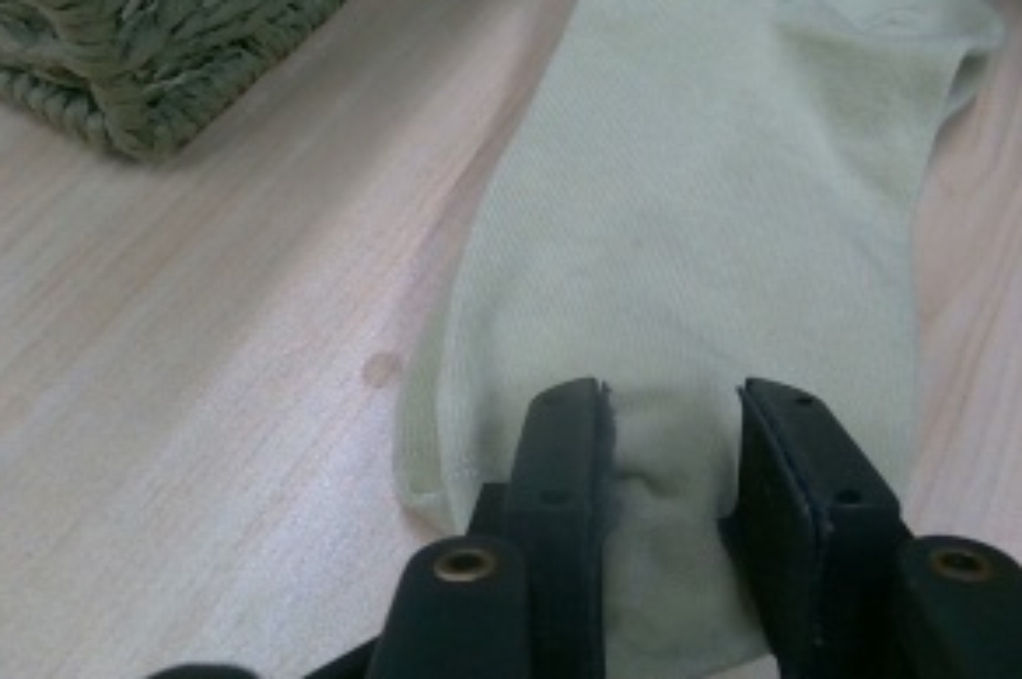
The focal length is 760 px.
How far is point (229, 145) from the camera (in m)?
0.131
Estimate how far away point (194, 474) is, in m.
0.106
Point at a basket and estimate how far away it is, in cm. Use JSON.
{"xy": [127, 54], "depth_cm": 10.9}
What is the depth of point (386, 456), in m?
0.112
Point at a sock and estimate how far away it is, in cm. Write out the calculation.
Location: (687, 260)
Endpoints: (483, 200), (915, 391)
Size in pixels = sqrt((915 - 483)^2 + (391 - 200)^2) = 472 px
Physical size ≈ 7.5 cm
Distance from the camera = focal length * physical size / size in pixels = 760 * 7.5 / 472 = 12.1 cm
